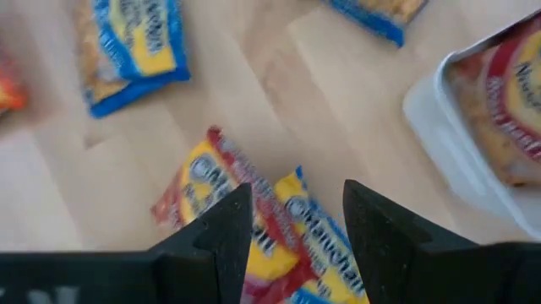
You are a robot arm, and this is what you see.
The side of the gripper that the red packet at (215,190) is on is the left.
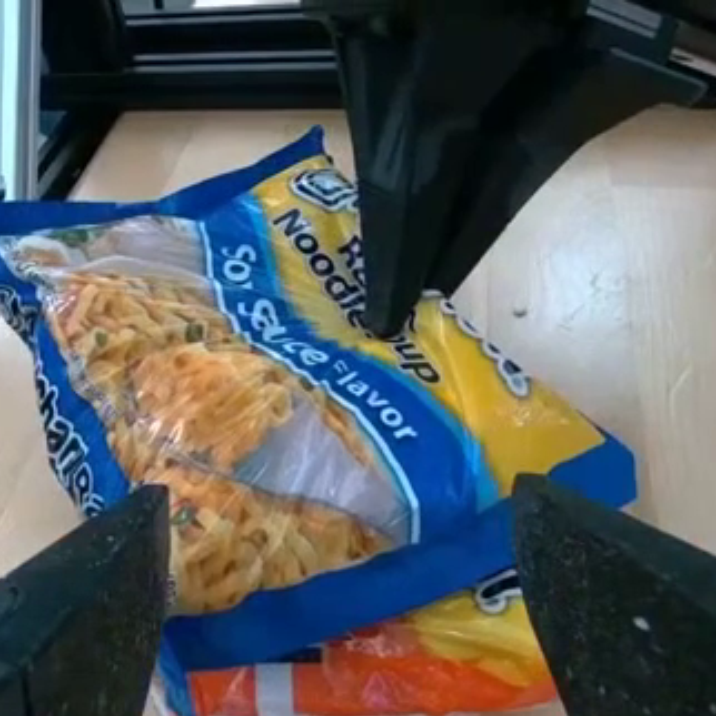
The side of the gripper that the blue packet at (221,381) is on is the left.
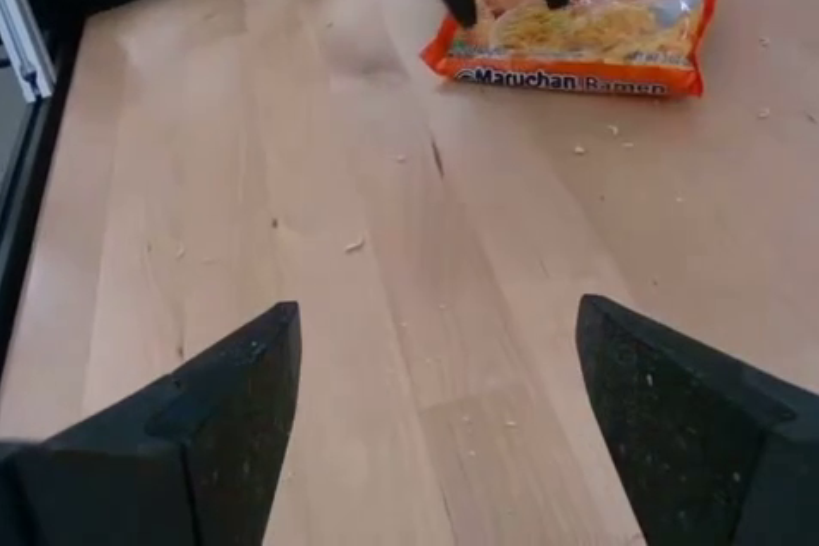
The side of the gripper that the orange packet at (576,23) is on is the right.
